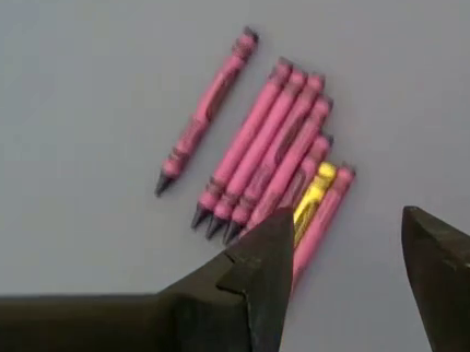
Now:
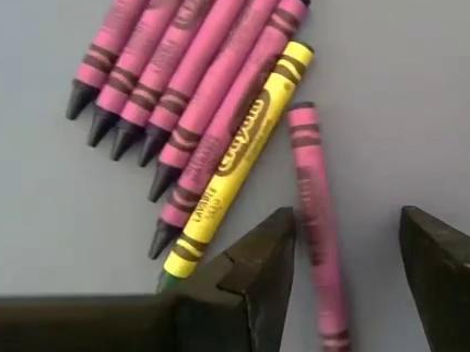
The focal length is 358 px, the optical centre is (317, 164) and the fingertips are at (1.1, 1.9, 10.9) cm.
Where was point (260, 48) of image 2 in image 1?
[300, 169]
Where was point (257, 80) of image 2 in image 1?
[300, 189]
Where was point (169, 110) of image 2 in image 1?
[244, 211]
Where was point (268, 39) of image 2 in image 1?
[306, 165]
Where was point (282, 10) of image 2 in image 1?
[317, 146]
